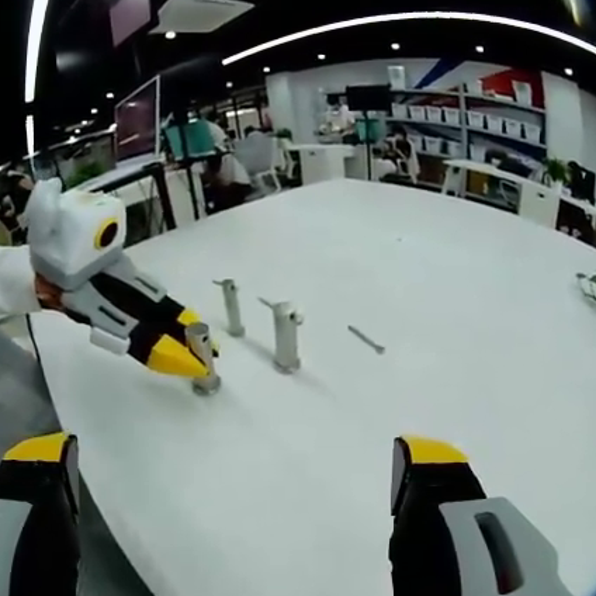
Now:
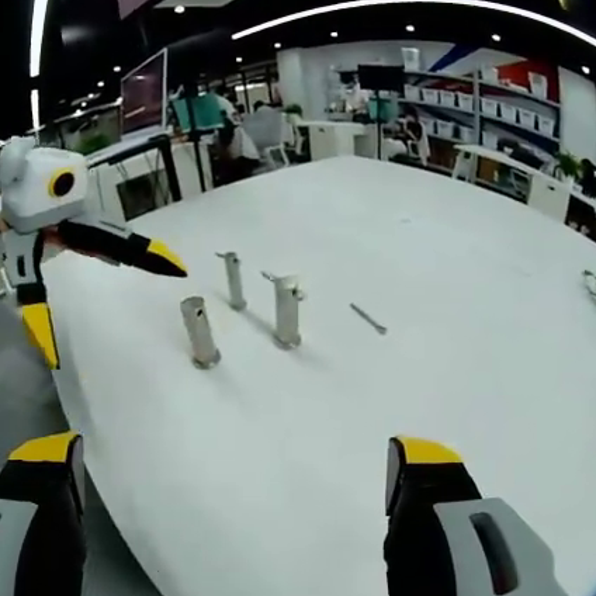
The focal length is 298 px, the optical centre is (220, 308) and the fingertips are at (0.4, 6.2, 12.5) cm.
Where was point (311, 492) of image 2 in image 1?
[314, 510]
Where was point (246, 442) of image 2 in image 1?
[249, 465]
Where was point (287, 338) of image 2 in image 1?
[286, 362]
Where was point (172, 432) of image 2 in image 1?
[174, 457]
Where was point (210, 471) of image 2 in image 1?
[212, 495]
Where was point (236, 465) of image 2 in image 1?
[239, 488]
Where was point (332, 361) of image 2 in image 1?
[331, 383]
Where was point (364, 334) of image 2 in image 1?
[362, 354]
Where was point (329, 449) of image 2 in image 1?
[331, 467]
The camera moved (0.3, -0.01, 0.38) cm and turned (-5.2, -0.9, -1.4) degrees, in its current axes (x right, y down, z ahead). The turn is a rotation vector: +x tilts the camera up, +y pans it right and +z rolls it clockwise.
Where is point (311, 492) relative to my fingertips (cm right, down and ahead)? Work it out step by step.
Same point in image 1: (314, 510)
Lens distortion: too large to triangulate
Depth by eye ≈ 15.7 cm
Right of the camera ≈ 5.8 cm
Down from the camera ≈ 11.7 cm
Offset = (right, down, depth) - fingertips = (5.8, 11.7, 15.7) - (0.4, 6.2, 12.5) = (5.4, 5.5, 3.2) cm
Would closing now pinch that exact spot? no
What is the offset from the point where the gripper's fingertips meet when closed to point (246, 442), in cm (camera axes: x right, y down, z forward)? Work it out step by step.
Same point in image 1: (249, 465)
Lens distortion: too large to triangulate
Depth by eye ≈ 19.6 cm
Right of the camera ≈ 1.8 cm
Down from the camera ≈ 9.5 cm
Offset = (right, down, depth) - fingertips = (1.8, 9.5, 19.6) - (0.4, 6.2, 12.5) = (1.4, 3.3, 7.1) cm
Would closing now pinch that exact spot? no
